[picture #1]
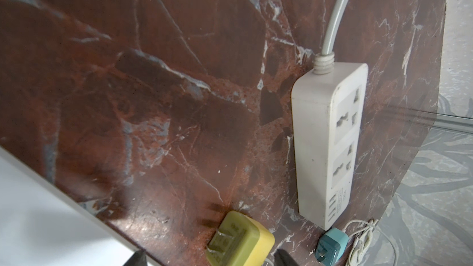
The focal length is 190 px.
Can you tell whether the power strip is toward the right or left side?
Right.

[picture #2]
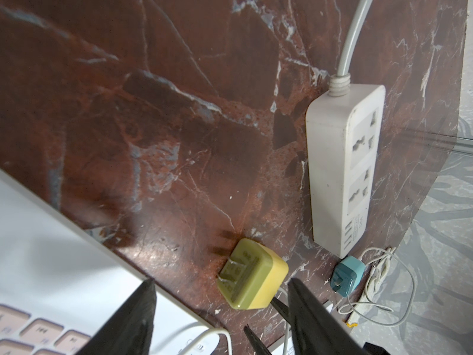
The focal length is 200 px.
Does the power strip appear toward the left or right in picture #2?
Right.

